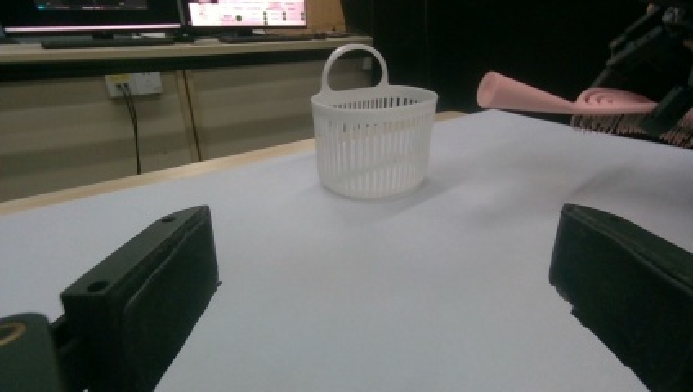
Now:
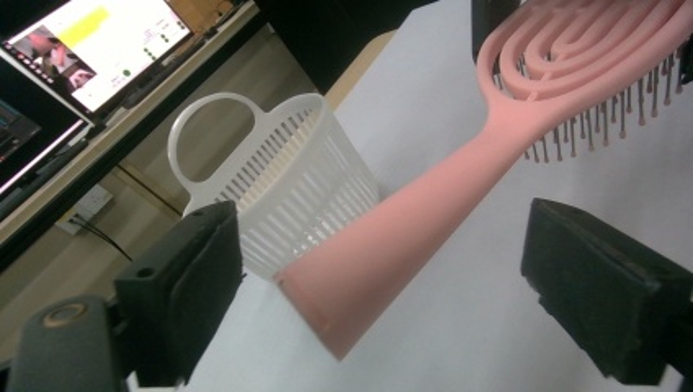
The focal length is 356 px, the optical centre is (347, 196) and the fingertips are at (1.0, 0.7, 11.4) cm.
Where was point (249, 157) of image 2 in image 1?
[362, 99]
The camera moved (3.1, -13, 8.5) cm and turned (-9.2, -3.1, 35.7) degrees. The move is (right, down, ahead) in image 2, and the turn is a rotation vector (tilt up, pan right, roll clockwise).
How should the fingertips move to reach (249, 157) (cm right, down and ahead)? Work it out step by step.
Same point in image 1: (362, 99)
Lens distortion: small
Corrected for the turn = (362, 99) rotated by (9.2, 3.1, -35.7) degrees = (301, 42)
Shift in y = 42 - 157 = -115 px
Pixels from centre = 42 - 196 = -154 px
Depth = (focal length × move down - pixels from centre × move ahead) / shift = (356 × (-13) - (-154) × 8.5) / (-115) = (-4628 - (-1309)) / (-115) = -3319 / (-115) = 28.9 cm
Right of the camera = (x - centre x) × depth / focal length = (249 - 347) × 28.9 / 356 = -8.0 cm
Down from the camera = (y - centre y) × depth / focal length = (157 - 196) × 28.9 / 356 = -3.2 cm
Offset = (right, down, depth) - fingertips = (-8.0, -3.2, 28.9) - (1.0, 0.7, 11.4) = (-9.0, -3.9, 17.5) cm
Between the fingers? no
